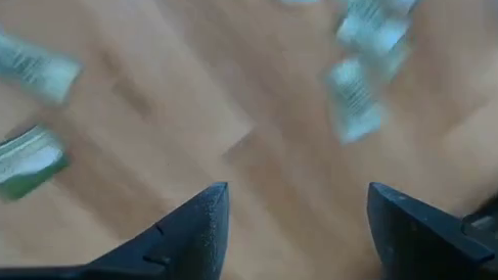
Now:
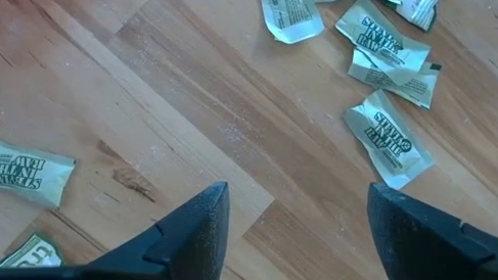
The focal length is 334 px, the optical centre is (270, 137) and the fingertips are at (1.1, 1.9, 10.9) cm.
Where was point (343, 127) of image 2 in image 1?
[323, 81]
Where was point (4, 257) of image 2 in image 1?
[6, 139]
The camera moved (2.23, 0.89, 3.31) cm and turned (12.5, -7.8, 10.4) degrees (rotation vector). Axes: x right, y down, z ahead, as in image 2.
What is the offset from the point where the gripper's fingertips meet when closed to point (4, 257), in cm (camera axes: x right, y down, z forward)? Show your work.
Match in image 1: (6, 139)
Lens distortion: small
Without the rotation = (6, 139) rotated by (-12.5, 7.8, -10.4) degrees = (75, 251)
Shift in x = 75 − 4 = 71 px
Pixels from centre = 75 − 270 = -195 px
Depth = (focal length × move right − pixels from centre × move ahead) / shift = (334 × 2.23 − (-195) × 3.31) / 71 = (744.82 − (-645.45)) / 71 = 1390.27 / 71 = 19.6 cm
Right of the camera ≈ -15.9 cm
Down from the camera ≈ 7.1 cm
Offset = (right, down, depth) − fingertips = (-15.9, 7.1, 19.6) − (1.1, 1.9, 10.9) = (-17.0, 5.2, 8.7) cm
Between the fingers? no
